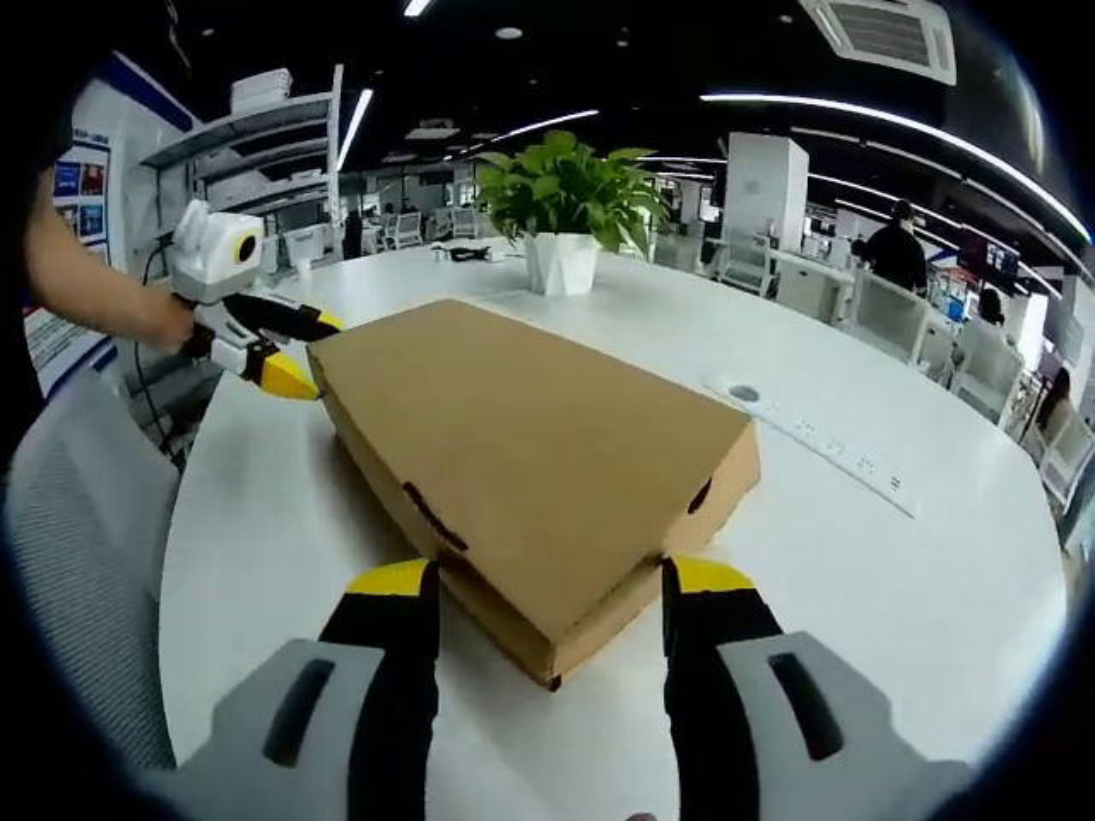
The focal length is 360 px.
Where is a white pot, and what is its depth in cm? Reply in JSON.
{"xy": [560, 257], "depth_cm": 64.5}
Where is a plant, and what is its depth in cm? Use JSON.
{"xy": [560, 189], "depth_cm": 55.6}
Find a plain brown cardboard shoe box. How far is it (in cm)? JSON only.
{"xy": [541, 466], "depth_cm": 13.3}
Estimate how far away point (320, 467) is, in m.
0.26
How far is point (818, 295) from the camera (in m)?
2.18
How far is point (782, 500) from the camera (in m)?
0.24
